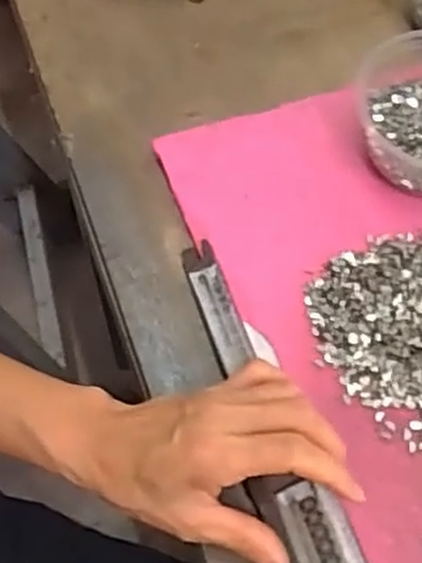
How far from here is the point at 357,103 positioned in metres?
0.53

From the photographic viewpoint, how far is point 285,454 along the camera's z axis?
1.247 feet

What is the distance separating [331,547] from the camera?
1.328 feet

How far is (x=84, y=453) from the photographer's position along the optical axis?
412mm

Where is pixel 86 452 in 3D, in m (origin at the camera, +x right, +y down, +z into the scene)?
(-0.065, 0.089, 0.412)

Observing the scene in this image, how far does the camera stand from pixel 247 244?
0.50 meters

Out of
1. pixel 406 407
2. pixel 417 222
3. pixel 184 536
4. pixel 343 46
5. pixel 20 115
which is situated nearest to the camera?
pixel 184 536

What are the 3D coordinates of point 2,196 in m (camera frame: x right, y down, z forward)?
(-0.312, -0.128, 1.145)

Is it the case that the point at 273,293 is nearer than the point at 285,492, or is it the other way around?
the point at 285,492

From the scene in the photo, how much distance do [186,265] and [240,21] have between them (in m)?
0.23

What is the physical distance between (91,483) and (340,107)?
30.3 centimetres

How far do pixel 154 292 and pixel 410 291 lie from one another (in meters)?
0.16

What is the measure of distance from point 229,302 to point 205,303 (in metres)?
0.02

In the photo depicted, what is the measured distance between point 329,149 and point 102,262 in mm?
175

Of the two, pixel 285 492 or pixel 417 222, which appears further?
pixel 417 222

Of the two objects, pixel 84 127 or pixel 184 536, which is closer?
pixel 184 536

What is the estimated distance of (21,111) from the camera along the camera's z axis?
1.38 meters

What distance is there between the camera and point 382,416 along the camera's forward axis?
444 mm

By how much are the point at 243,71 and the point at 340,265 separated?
0.18 metres

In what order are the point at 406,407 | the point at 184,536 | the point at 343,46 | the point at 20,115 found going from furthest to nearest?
1. the point at 20,115
2. the point at 343,46
3. the point at 406,407
4. the point at 184,536

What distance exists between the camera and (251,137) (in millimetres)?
532

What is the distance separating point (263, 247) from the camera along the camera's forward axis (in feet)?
1.64

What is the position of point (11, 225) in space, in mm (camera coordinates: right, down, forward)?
(-333, -95, 1283)
